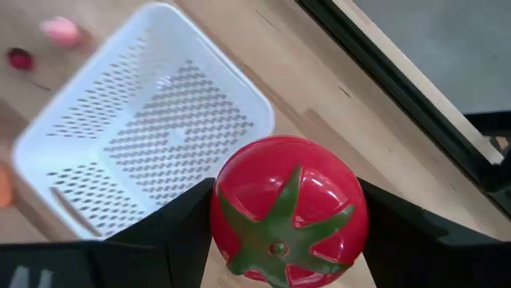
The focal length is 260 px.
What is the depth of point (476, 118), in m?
0.309
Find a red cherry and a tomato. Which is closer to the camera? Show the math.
Red cherry: pixel (20, 58), depth ≈ 29.0 cm
Tomato: pixel (288, 219), depth ≈ 7.7 cm
Compare the depths: 7.7 < 29.0
Closer: tomato
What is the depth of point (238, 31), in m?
0.294
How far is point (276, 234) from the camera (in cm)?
7.8
